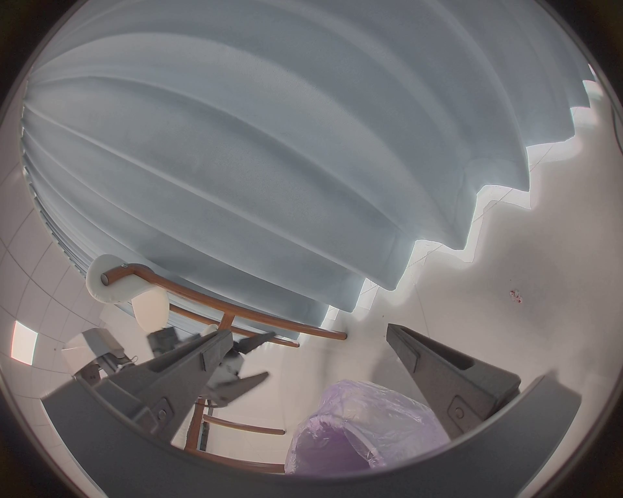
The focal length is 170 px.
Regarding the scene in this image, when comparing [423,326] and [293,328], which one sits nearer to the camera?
[423,326]

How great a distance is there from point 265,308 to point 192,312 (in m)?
0.347

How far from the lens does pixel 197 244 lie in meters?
0.370

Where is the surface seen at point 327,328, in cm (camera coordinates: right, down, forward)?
(6.8, 33.1, 67.2)

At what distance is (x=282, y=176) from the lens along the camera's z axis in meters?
0.282

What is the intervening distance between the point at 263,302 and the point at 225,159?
0.490 m

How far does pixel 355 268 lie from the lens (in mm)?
369

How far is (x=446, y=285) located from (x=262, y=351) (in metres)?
1.330

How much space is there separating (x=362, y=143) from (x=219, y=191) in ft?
0.759

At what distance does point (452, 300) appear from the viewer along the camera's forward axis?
11.99 inches

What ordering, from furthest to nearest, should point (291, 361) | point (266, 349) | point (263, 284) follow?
point (266, 349) > point (291, 361) > point (263, 284)

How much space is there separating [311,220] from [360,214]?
0.371 feet

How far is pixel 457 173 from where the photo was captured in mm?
253

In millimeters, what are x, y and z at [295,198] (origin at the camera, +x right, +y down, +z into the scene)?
(-28, -93, 297)

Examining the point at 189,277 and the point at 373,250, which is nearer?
the point at 373,250

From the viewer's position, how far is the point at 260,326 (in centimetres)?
72.0

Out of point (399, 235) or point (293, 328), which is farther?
point (293, 328)

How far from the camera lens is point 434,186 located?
22.3 cm

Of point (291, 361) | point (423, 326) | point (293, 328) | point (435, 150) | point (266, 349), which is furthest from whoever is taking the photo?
point (266, 349)

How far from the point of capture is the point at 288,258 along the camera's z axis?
0.458 metres

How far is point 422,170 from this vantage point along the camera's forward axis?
208 millimetres

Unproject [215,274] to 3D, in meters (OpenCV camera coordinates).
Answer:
(-0.327, 0.081, 0.522)

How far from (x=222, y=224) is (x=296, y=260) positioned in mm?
215
